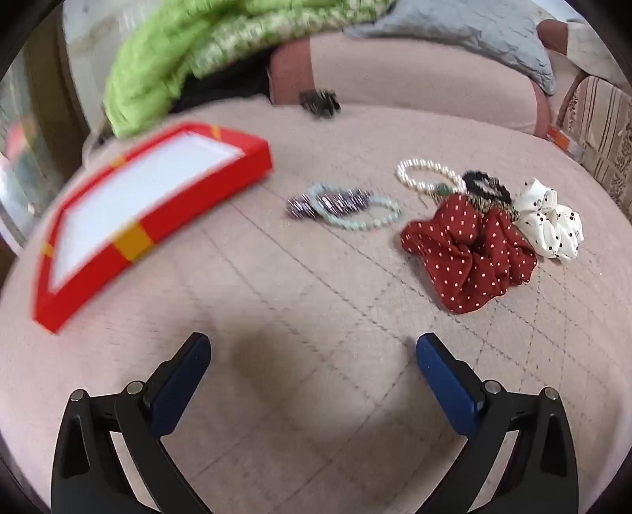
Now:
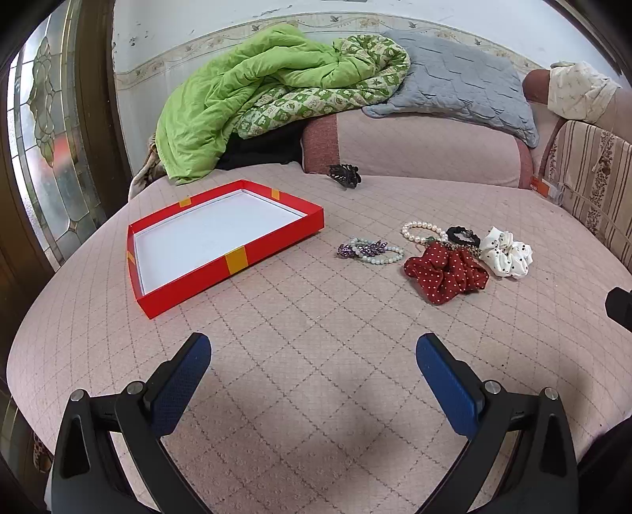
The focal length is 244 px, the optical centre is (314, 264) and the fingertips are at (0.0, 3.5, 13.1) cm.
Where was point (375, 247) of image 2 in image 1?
[353, 199]
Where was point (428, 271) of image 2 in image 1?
[446, 251]
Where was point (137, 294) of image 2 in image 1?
[38, 300]
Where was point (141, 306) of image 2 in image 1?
[38, 319]
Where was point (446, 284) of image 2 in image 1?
[478, 280]
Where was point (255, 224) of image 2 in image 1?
[184, 174]
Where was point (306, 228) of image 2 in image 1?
[245, 173]
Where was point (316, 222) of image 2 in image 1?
[260, 163]
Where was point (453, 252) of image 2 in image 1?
[486, 216]
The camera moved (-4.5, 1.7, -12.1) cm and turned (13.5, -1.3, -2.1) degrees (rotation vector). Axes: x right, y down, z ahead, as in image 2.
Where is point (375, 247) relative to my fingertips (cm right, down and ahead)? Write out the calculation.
Match in image 1: (353, 199)
Lens distortion: too large to triangulate
Depth by eye ~ 30.6 cm
Right of the camera ~ 8.0 cm
Down from the camera ~ -2.2 cm
Offset = (right, down, depth) - fingertips = (8.0, -2.2, 30.6) - (0.0, 3.5, 13.1) = (8.0, -5.7, 17.5) cm
Between the fingers? no
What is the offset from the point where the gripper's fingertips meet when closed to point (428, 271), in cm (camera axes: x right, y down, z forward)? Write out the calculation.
Match in image 1: (446, 251)
Lens distortion: significant, but it mostly cancels in the depth
Corrected for the turn = (446, 251) rotated by (-13.5, 1.3, 2.1) degrees = (455, 314)
Parallax in y = 314 - 271 = 43 px
Pixels from centre = 314 - 264 = 50 px
Depth = (focal length * move down - pixels from centre * move ahead) / parallax = (244 * 1.7 - 50 * (-12.1)) / 43 = (414.8 - (-605)) / 43 = 1019.8 / 43 = 23.7 cm
Right of the camera ~ 12.1 cm
Down from the camera ~ 0.7 cm
Offset = (right, down, depth) - fingertips = (12.1, 0.7, 23.7) - (0.0, 3.5, 13.1) = (12.1, -2.8, 10.6) cm
Between the fingers? no
